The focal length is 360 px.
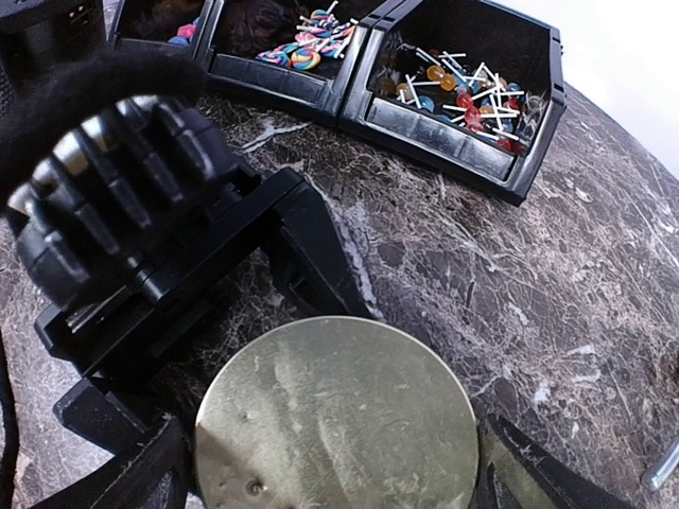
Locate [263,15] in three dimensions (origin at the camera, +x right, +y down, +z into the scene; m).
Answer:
(-0.057, -0.207, 0.264)

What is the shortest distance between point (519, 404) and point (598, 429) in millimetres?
59

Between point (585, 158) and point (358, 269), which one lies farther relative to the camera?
point (585, 158)

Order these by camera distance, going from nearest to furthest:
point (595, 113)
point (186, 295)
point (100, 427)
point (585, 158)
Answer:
point (100, 427), point (186, 295), point (585, 158), point (595, 113)

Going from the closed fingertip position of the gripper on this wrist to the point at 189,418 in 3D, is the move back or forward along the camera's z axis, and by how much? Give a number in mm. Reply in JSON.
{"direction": "forward", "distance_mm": 57}

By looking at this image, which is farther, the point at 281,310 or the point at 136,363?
the point at 281,310

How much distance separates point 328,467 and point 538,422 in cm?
13.1

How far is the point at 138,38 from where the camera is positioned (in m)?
0.275

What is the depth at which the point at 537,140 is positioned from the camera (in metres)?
0.175

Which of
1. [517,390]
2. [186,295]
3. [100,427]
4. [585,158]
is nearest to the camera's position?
[100,427]

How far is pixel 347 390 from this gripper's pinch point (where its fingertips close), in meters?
0.015

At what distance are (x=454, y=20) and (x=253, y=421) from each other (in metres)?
0.328

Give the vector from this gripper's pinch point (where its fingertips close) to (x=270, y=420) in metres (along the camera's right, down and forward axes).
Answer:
(-0.017, -0.006, -0.001)

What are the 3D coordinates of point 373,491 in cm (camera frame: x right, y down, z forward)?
(1.2, 6.3, 8.3)

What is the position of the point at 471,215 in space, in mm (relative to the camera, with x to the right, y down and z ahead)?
(90, -25, 217)

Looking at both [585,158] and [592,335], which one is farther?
[585,158]

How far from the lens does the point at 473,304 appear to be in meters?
0.186

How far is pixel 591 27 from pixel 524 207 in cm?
28.7

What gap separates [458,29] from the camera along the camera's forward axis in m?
0.263

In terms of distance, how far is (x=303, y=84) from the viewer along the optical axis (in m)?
0.213

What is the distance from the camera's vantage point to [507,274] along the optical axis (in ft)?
0.645

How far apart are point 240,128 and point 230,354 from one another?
6.37 inches

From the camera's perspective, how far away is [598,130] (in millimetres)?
284

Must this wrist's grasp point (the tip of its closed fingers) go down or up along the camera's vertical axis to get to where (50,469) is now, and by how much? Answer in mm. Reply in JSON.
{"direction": "down", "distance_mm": 59}

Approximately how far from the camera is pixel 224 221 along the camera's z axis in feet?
0.388

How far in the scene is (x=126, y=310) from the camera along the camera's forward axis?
115 mm

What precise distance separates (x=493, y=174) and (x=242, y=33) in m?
0.220
